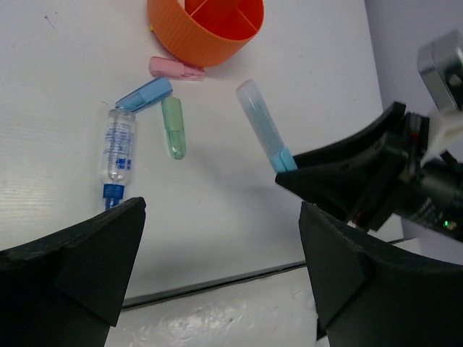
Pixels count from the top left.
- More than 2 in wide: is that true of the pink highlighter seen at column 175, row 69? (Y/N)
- N.
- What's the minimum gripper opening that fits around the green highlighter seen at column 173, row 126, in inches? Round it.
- 1 in.
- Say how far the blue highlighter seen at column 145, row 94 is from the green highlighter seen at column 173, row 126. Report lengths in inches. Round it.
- 2 in.
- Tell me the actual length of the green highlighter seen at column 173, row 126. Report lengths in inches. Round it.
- 3 in.
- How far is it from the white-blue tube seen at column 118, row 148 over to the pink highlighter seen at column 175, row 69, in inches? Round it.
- 6 in.
